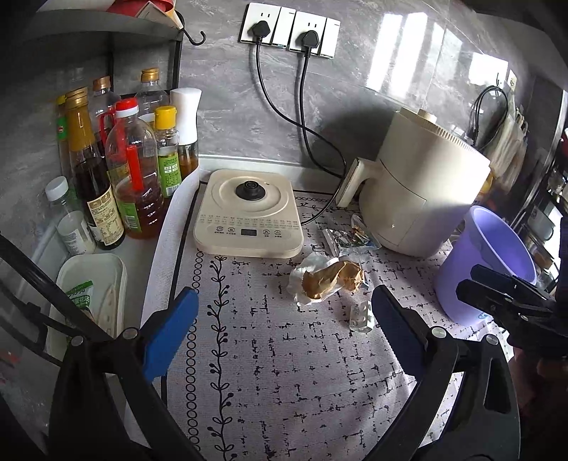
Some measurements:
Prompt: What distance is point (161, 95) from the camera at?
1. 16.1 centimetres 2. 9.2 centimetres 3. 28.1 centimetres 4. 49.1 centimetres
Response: 3.

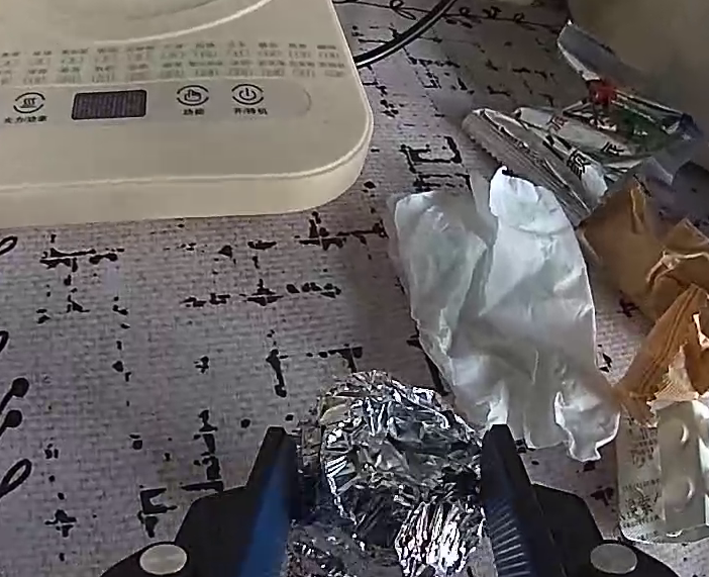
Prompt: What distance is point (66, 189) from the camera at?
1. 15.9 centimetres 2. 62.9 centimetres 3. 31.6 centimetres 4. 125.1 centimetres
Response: 1.

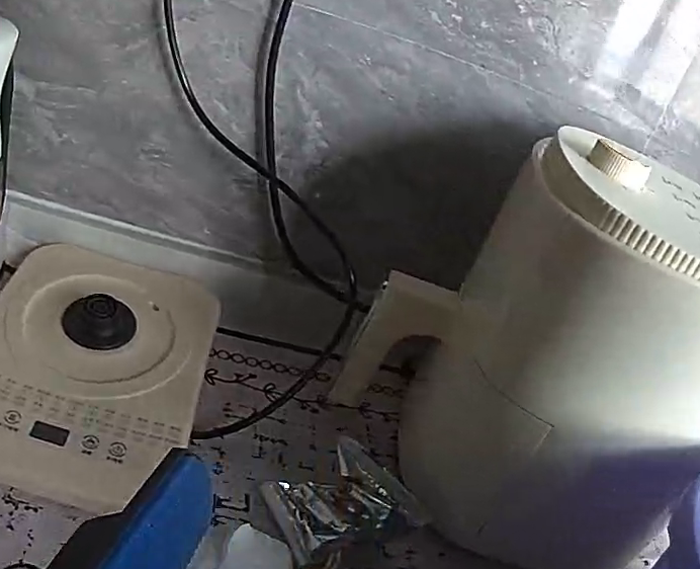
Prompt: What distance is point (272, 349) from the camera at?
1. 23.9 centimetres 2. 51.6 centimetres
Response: 2.

